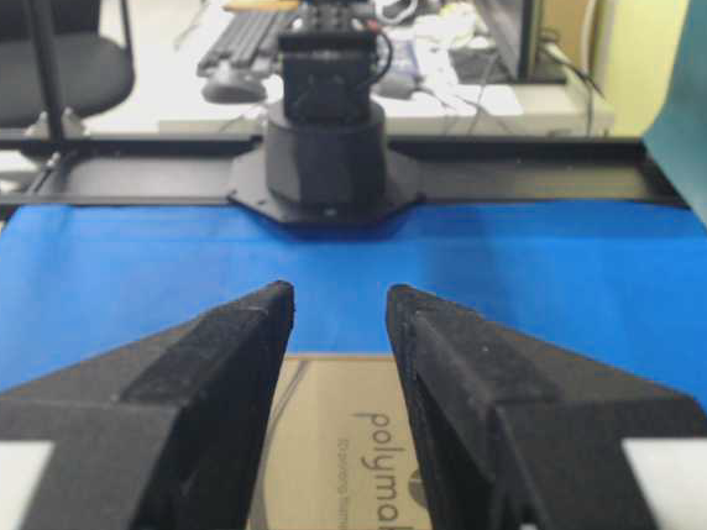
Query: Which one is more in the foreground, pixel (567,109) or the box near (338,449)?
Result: box near (338,449)
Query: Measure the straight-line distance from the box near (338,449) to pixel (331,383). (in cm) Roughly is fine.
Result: 5
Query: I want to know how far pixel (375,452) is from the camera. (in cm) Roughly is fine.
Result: 39
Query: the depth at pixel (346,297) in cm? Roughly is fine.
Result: 54
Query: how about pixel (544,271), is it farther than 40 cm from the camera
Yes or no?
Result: yes
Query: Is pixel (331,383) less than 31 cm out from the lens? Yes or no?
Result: no
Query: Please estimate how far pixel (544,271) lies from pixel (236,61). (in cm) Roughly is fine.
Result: 75
